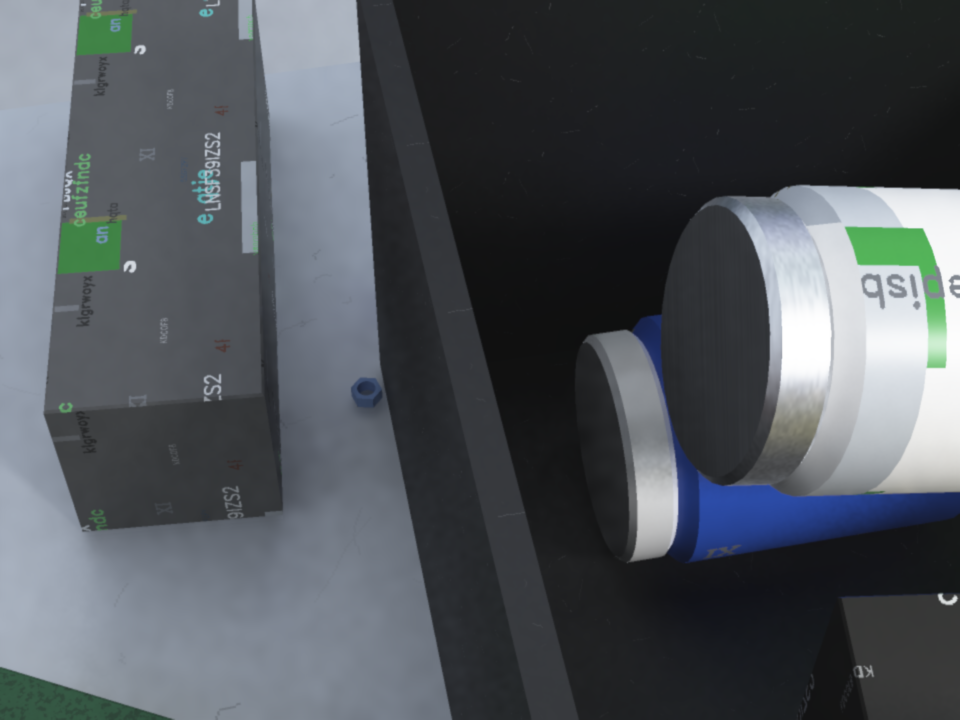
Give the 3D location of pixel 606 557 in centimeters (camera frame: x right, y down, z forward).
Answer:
(4.1, 6.5, 51.7)

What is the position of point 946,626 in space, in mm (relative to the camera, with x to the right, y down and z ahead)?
(123, 70, 418)

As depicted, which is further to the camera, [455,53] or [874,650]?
[455,53]

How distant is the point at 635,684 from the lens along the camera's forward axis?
0.487m

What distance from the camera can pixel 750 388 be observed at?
345 millimetres

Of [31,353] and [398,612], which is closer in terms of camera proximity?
[398,612]

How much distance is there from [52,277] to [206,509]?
0.435ft

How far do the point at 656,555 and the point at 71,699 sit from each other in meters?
0.179

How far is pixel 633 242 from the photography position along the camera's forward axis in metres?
0.536

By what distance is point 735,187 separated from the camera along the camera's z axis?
525mm

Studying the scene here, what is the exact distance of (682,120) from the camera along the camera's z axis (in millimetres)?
497

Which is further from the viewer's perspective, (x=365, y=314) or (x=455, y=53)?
(x=365, y=314)

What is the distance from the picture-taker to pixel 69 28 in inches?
78.58

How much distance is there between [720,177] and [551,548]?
0.134 m

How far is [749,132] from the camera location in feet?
1.664

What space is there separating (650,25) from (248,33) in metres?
0.187

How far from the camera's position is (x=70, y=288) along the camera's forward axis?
1.666 feet
